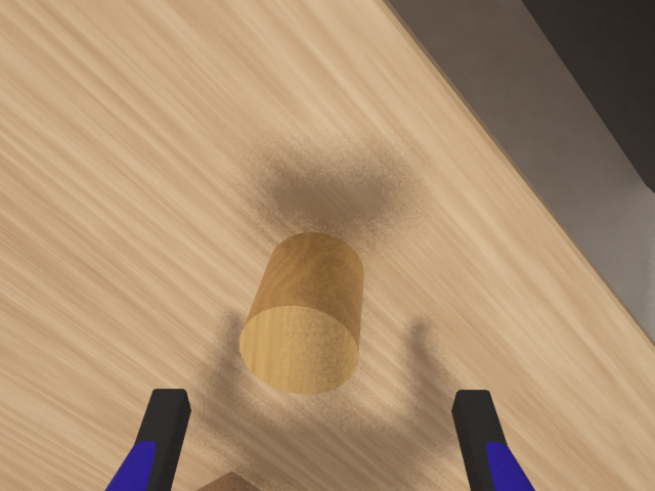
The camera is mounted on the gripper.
Relative to the camera, the point at (469,147) sits at a depth of 18.2 centimetres.
The distance between the lens and the point at (254,34) is 16.9 centimetres.
The point at (227,282) appears at a camera distance of 22.9 centimetres.
Between the point at (401,203) and the cylinder at (306,316), the lens is nearest to the cylinder at (306,316).
Along the viewing axis, the point at (592,85) lies beyond the point at (617,29) by 33.5 centimetres.
The Euclidean distance from the point at (617,29) to the cylinder at (306,316) measures 50.8 centimetres.
The camera sees the point at (210,205) at a depth of 20.7 centimetres.
